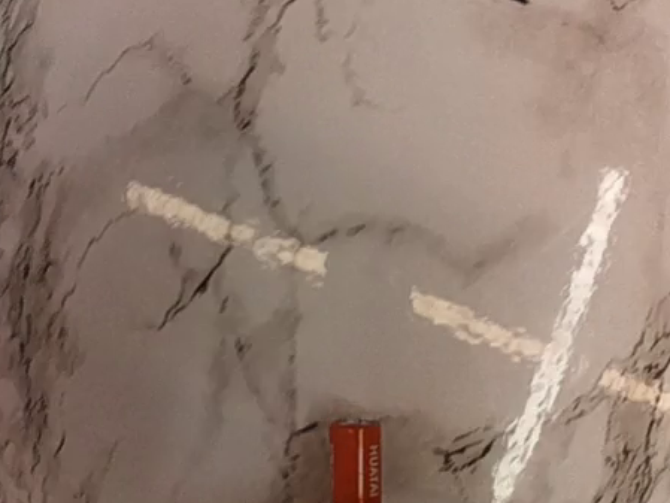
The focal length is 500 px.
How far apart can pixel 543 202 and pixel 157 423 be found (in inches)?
3.95

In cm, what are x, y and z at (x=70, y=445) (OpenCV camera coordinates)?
(-6.7, 4.8, 10.8)

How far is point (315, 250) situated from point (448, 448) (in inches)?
2.05

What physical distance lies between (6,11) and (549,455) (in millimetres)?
189

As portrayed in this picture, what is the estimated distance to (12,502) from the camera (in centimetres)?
10.9

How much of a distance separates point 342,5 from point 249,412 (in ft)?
0.313

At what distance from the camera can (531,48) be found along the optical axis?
4.16 inches

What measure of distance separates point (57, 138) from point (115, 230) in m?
0.031

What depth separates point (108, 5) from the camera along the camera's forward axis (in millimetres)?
114

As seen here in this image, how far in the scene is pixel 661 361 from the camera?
9.9cm

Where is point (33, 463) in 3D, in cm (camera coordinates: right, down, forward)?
(-8.0, 5.5, 10.9)

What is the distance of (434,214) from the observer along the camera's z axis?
0.345 feet

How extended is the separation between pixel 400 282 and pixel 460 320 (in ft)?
0.049

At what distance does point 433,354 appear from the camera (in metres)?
0.104

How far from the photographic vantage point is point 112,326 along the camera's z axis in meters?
0.109

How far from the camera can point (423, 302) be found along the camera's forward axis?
104 millimetres

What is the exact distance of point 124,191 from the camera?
11.0cm

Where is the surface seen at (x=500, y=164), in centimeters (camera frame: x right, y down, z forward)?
(3.6, -1.9, 10.5)
